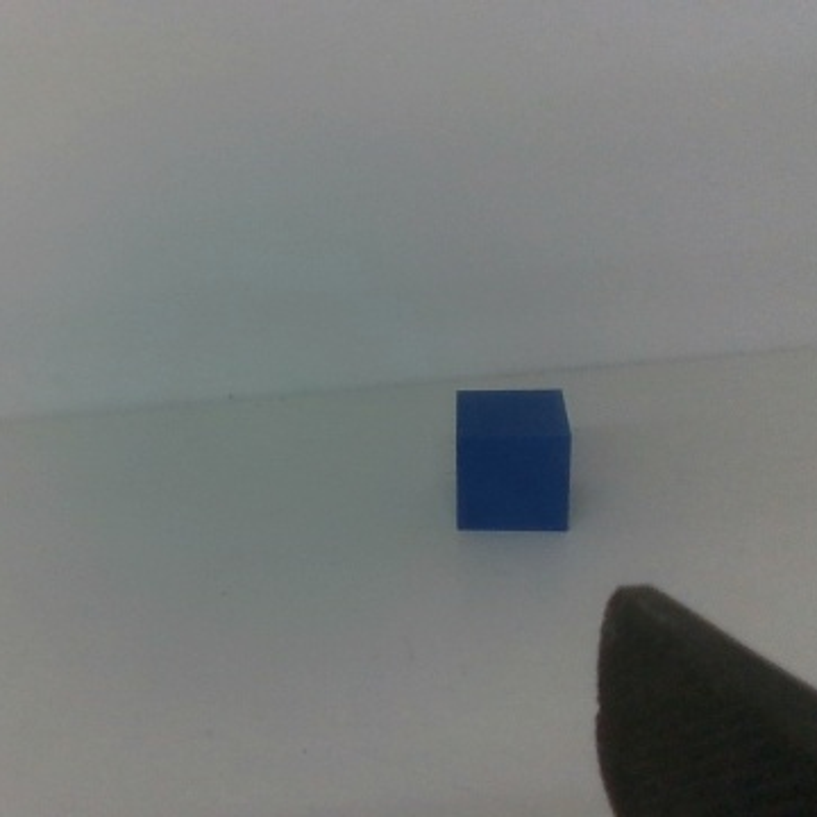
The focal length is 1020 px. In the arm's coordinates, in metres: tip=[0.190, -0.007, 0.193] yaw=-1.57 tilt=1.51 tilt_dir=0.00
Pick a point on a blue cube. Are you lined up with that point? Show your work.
Blue cube: at (514, 459)
Where the gripper would land if lowered vertically: below the image
Error right in the image ≈ 0.106 m
Error up in the image ≈ 0.318 m
Image right, in the arm's axes = (cos(yaw), sin(yaw)) = (cos(-1.57), sin(-1.57)) = (0.001, -1.000)
Image up, in the arm's axes = (-sin(yaw), cos(yaw)) = (1.000, 0.001)
Move = error right × image right + error up × image up = 0.106 × (0.001, -1.000) + 0.318 × (1.000, 0.001) = (0.318, -0.106) m
New position = tip + move = (0.190, -0.007) + (0.318, -0.106) = (0.508, -0.113) m
Distance to move = √(0.318² + (-0.106)²) = 0.335 m
Lined up (within 0.02 m)? 0.335 ≥ 0.02, so no
